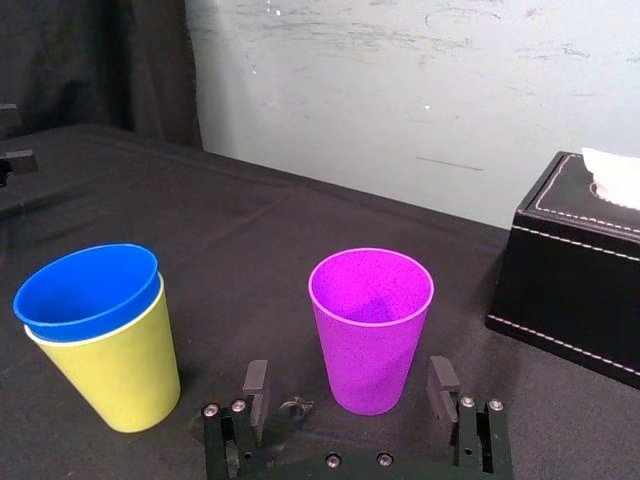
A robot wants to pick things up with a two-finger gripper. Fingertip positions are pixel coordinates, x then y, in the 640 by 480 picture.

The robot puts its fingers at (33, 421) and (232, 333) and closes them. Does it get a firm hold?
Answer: No

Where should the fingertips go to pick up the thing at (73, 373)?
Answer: [[13, 364], [187, 290]]

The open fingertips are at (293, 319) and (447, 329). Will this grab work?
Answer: Yes

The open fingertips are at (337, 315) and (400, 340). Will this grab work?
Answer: No

